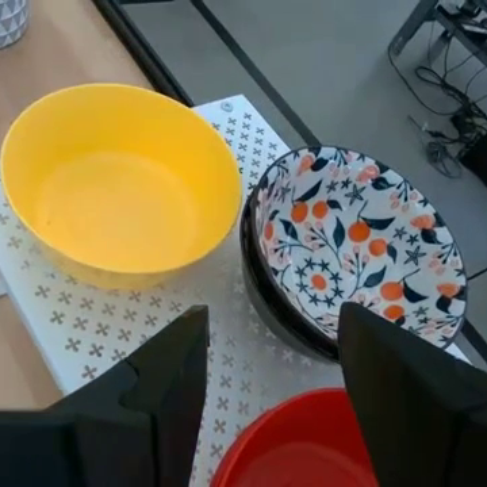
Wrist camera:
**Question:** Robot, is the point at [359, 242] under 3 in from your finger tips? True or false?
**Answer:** false

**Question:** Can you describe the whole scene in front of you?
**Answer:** I see a yellow bowl, a floral bowl with a dark outside and part of a red bowl around a pale, patterned surface. My dark gripper fingers reach in from the bottom of the view. Beyond them are a grey floor and some black cables in the upper right.

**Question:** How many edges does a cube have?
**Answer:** Twelve edges

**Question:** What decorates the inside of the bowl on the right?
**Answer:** It has a pattern of orange fruit, dark leaves and small flowers on a white background.

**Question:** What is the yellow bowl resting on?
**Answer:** The yellow bowl is resting on a white surface covered with small grey cross-shaped marks.

